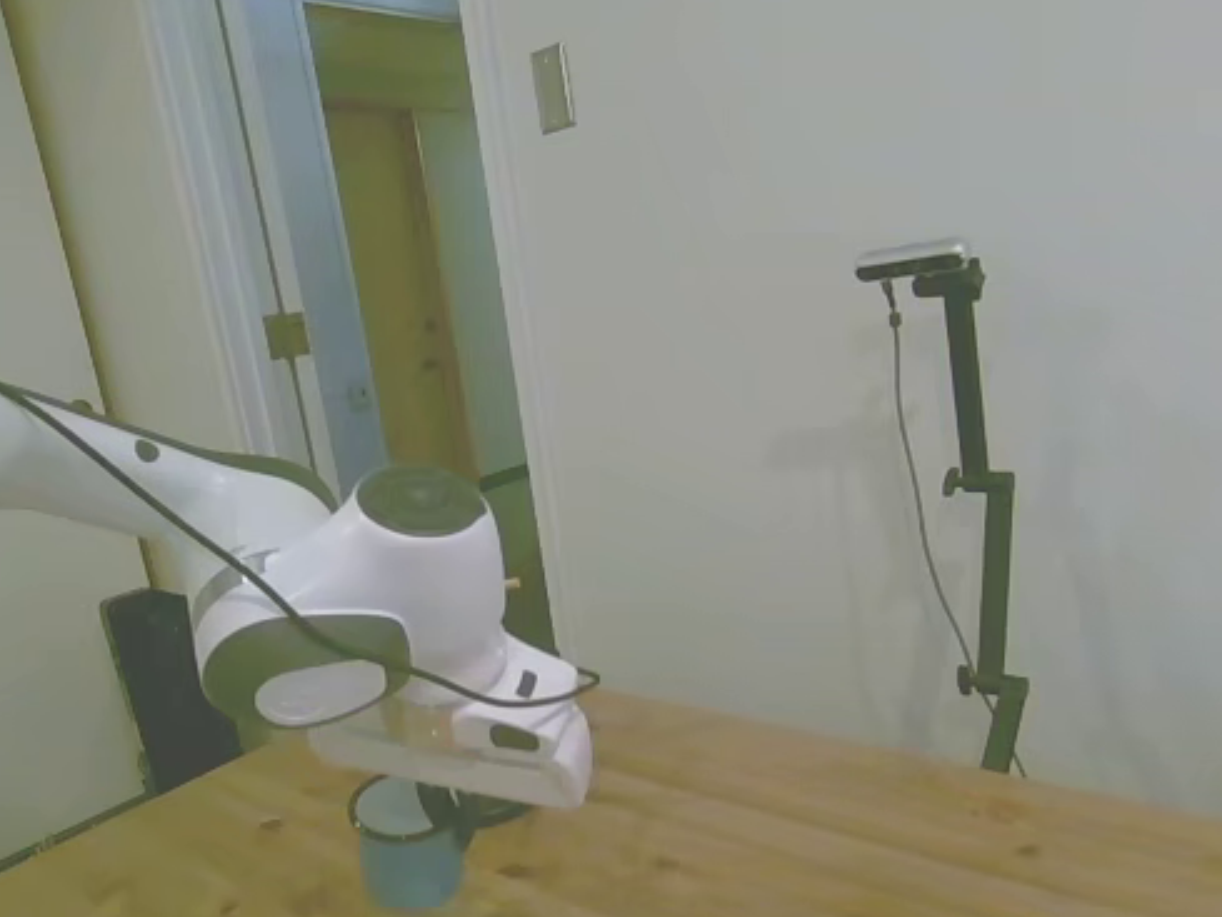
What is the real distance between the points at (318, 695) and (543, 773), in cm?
17.9
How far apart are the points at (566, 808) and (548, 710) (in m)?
0.09
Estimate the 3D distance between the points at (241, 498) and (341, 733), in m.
0.19
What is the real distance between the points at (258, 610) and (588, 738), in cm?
24.5
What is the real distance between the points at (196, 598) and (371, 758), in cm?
19.4
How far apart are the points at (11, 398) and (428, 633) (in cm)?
23.8
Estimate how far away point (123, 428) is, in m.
0.55
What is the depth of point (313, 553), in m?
0.52
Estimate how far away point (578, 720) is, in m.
0.65
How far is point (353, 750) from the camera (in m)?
0.68
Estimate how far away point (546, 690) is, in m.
0.63
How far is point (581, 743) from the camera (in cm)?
64.5
